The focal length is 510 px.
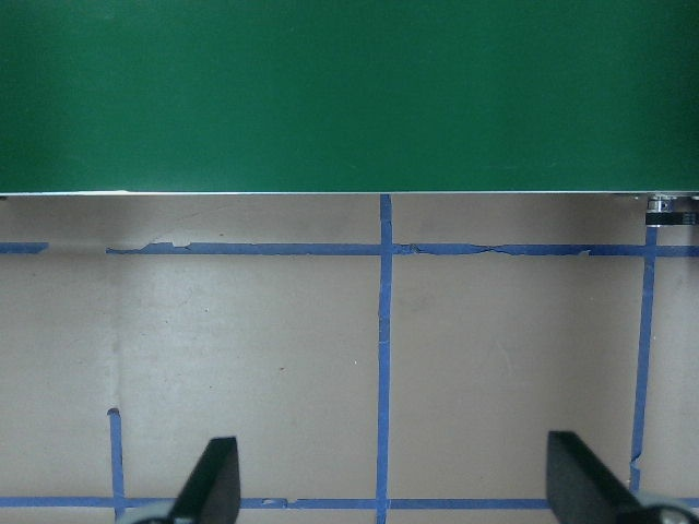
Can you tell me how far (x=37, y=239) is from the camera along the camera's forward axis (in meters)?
0.450

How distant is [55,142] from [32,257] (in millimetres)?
135

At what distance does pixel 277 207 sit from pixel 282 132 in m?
0.092

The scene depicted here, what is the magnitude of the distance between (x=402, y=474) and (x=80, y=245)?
1.178ft

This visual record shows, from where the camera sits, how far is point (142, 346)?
460mm

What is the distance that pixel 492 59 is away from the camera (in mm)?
365

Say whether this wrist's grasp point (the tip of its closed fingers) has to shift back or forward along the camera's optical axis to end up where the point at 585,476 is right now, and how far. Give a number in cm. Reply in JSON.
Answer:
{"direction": "back", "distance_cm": 4.1}

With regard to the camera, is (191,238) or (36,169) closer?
(36,169)

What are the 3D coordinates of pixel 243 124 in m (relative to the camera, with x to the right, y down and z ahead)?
(-0.079, -0.100, 0.369)

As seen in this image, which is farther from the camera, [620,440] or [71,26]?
[620,440]

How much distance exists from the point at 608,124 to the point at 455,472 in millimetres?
326

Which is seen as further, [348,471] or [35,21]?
[348,471]

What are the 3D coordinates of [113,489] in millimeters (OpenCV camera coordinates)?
(-223, 213, 474)

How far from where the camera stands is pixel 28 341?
46.0 centimetres

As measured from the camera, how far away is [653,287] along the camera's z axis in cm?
45.5

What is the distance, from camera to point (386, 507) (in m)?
0.475

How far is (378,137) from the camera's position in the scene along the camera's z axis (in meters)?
0.369

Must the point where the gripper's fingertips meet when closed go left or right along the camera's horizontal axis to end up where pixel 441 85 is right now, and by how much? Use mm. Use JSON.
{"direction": "right", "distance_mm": 53}

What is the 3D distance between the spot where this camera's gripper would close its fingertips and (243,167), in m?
0.262

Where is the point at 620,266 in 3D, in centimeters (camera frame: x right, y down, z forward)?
(24.0, 0.4, 45.3)

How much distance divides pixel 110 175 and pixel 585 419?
1.492 ft

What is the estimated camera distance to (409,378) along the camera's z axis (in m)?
0.464

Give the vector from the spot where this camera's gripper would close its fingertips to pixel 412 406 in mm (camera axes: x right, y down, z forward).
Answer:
(44, 75, 306)

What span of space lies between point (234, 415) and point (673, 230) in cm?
42.9

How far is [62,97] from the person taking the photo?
1.209 ft
